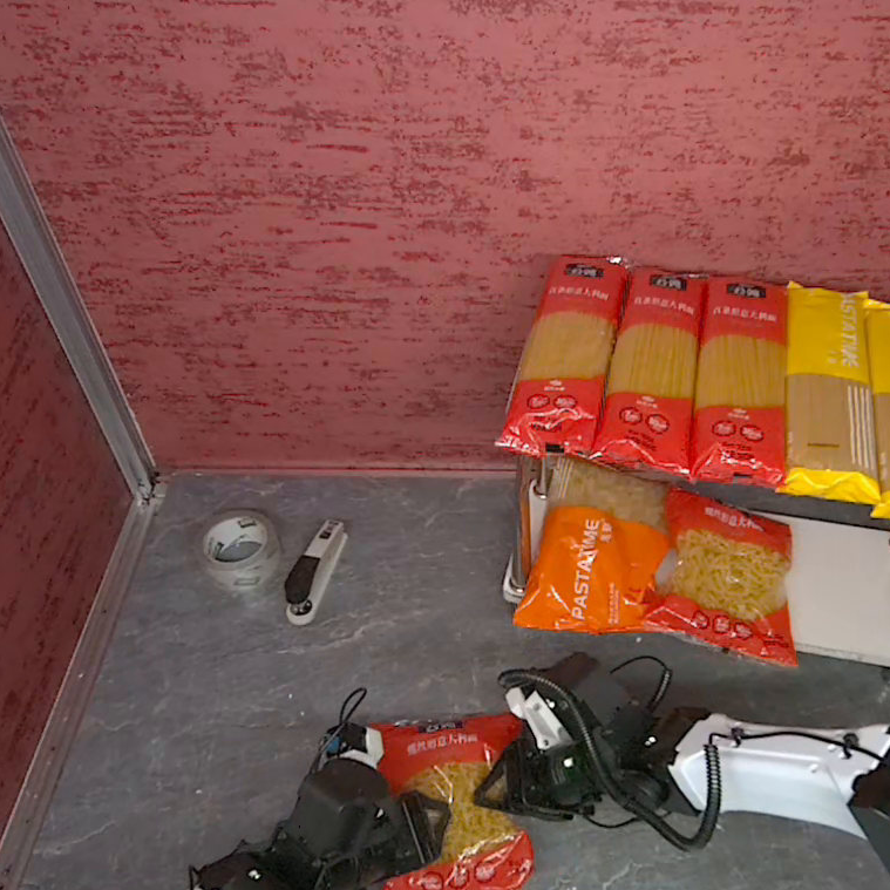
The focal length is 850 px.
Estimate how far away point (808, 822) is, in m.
0.58
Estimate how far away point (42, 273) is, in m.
0.99
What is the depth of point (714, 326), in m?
0.85
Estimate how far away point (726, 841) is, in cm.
89.6
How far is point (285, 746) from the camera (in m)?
0.97
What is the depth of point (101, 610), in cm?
114.3
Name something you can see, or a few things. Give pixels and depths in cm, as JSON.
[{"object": "yellow spaghetti bag crosswise", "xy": [833, 409], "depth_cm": 78.0}, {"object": "black white stapler", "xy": [308, 575], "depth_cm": 105.6}, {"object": "clear packing tape roll", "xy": [240, 547], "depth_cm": 114.2}]
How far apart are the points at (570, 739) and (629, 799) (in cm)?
8.1
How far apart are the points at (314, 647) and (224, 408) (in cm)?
37.8
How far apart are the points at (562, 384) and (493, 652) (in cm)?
38.9
